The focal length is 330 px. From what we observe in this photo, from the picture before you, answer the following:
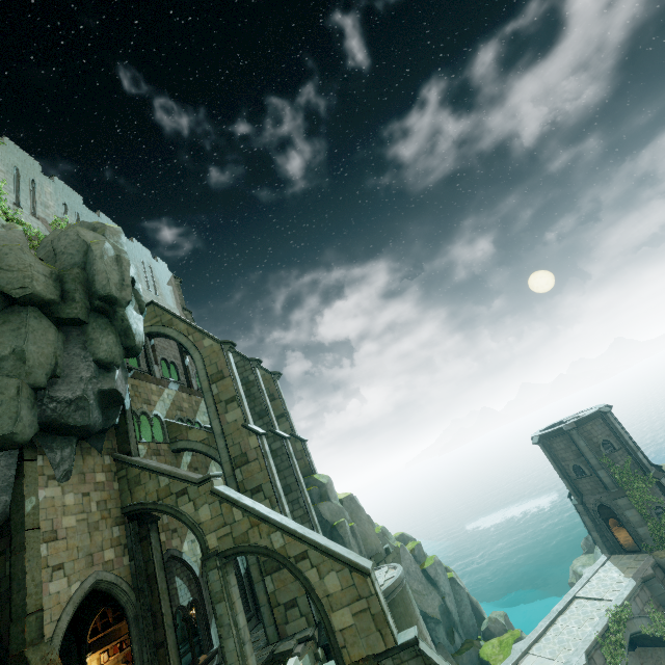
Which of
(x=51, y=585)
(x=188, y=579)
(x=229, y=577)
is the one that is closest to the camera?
(x=51, y=585)

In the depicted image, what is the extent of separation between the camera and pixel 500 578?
5431 cm

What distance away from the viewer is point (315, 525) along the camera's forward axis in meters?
20.8

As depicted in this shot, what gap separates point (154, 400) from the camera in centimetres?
2067

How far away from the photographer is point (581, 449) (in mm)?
27656

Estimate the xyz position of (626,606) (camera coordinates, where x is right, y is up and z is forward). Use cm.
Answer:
(1829, -1706, 2072)

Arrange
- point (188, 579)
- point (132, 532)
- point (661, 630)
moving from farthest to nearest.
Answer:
point (661, 630) → point (188, 579) → point (132, 532)

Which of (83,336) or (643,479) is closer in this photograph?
(83,336)

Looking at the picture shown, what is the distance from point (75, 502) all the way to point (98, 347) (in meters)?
6.35

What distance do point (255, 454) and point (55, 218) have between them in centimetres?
2002

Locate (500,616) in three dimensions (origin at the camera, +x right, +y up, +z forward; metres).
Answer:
(13.13, -22.24, 26.02)

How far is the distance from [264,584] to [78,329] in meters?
15.1

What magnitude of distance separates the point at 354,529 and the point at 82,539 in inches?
643

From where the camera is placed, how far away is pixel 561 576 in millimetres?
46781

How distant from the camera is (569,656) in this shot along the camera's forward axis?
18516mm

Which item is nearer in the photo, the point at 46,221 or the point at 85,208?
the point at 46,221

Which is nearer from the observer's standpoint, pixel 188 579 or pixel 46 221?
pixel 188 579

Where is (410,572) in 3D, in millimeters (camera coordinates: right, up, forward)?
(5943, -18143, 25188)

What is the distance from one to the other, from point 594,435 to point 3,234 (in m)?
41.2

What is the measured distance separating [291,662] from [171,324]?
1930cm

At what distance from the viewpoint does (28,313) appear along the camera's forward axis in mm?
13602

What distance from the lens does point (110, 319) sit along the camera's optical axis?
52.8 ft

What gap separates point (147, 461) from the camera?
51.5 feet
